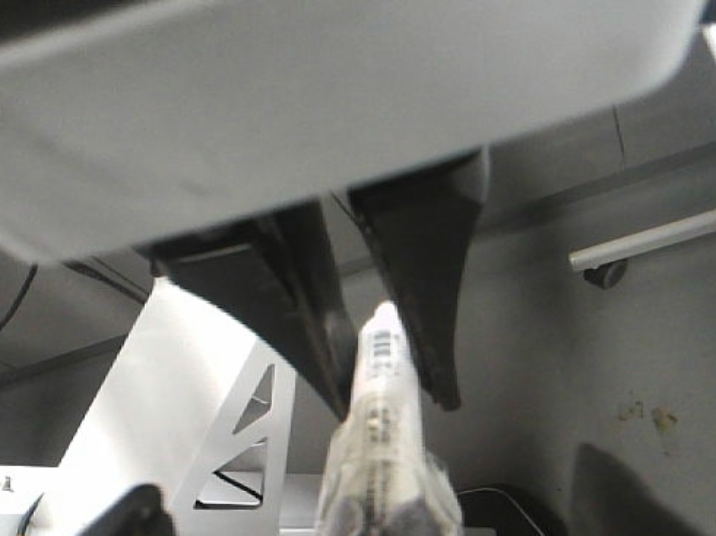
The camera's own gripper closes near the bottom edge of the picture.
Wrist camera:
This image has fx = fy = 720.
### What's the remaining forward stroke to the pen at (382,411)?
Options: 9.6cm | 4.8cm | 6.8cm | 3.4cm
3.4cm

